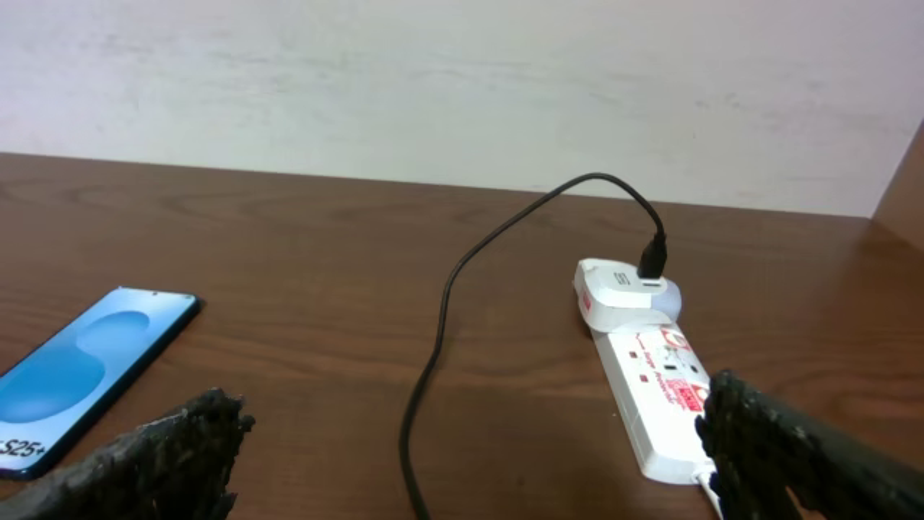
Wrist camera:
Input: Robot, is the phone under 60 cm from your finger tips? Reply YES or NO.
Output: YES.
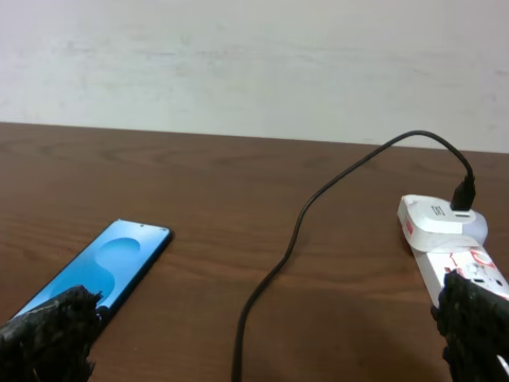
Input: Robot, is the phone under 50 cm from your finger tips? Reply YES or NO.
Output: YES.
